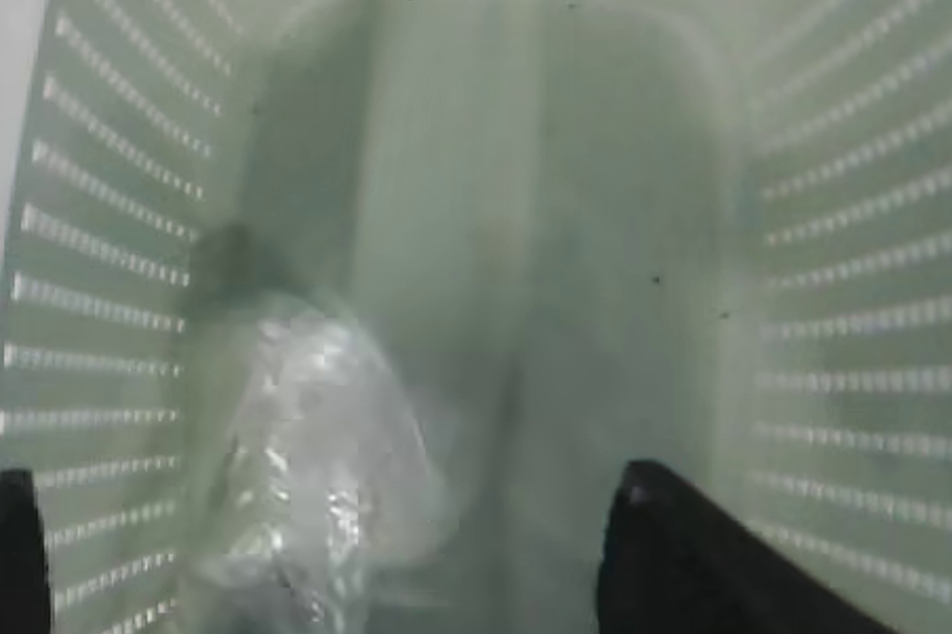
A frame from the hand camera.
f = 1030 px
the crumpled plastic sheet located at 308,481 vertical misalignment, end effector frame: 7 cm down
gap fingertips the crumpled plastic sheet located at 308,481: 12 cm
